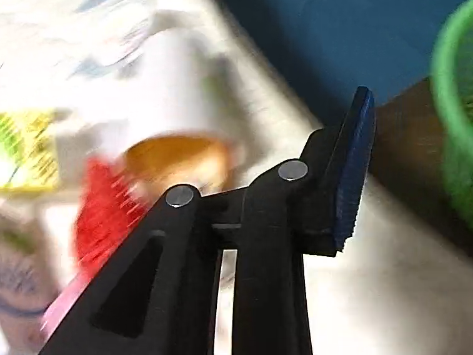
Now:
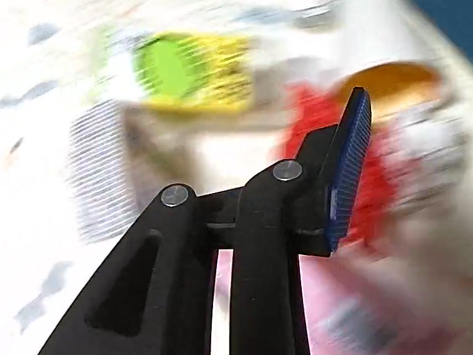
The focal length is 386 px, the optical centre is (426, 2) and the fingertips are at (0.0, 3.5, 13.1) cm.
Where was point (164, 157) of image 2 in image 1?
[20, 233]
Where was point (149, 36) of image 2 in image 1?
out of view
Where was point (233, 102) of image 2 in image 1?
[46, 180]
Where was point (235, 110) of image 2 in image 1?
[51, 188]
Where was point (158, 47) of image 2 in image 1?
out of view
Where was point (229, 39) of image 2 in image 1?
[34, 114]
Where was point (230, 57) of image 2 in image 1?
[37, 134]
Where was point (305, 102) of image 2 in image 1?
[87, 183]
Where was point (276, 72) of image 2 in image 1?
[85, 140]
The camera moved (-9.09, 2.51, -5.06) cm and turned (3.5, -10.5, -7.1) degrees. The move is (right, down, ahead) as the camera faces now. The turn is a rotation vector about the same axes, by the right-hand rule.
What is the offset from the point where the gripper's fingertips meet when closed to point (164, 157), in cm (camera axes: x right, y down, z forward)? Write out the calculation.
Same point in image 1: (20, 233)
Lens distortion: too large to triangulate
Estimated depth ~ 18.8 cm
Right of the camera ~ -16.7 cm
Down from the camera ~ 9.9 cm
Offset = (right, down, depth) - fingertips = (-16.7, 9.9, 18.8) - (0.0, 3.5, 13.1) = (-16.7, 6.4, 5.7) cm
Between the fingers? no
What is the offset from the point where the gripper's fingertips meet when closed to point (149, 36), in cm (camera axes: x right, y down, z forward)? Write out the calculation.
Same point in image 1: out of view, so can't triangulate
Estimated depth ~ 19.3 cm
Right of the camera ~ -17.2 cm
Down from the camera ~ 2.1 cm
Offset = (right, down, depth) - fingertips = (-17.2, 2.1, 19.3) - (0.0, 3.5, 13.1) = (-17.2, -1.4, 6.2) cm
Between the fingers? no
